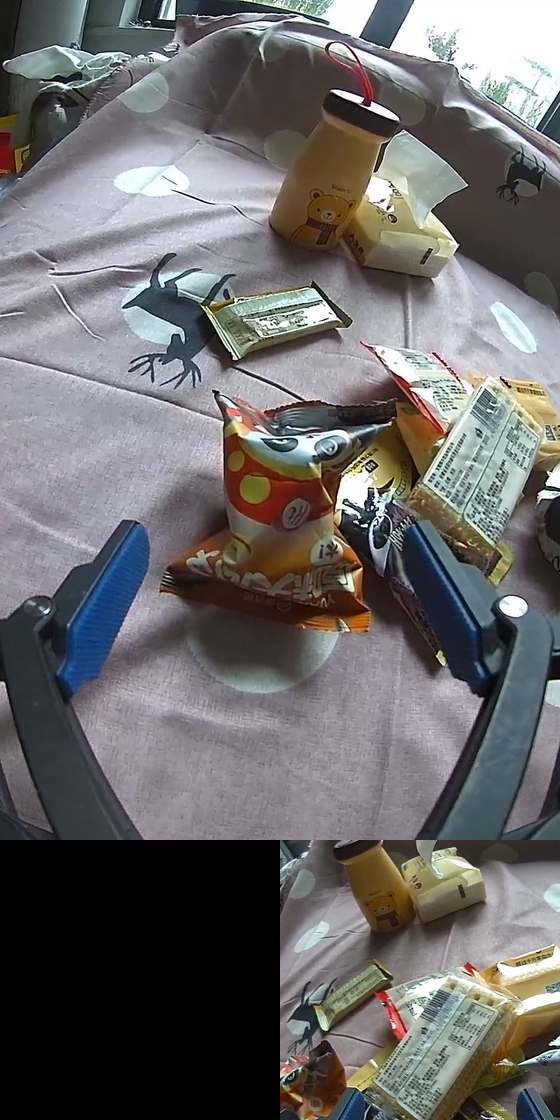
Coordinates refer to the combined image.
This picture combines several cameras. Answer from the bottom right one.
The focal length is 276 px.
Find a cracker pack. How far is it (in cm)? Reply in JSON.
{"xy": [443, 1044], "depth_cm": 17.5}
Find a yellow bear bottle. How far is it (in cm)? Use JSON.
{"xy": [376, 888], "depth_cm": 30.1}
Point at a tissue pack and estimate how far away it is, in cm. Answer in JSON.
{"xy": [447, 888], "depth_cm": 30.2}
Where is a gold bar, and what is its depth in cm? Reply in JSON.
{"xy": [349, 996], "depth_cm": 28.2}
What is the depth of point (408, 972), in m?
0.289
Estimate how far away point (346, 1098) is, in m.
0.107
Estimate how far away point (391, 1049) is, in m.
0.237
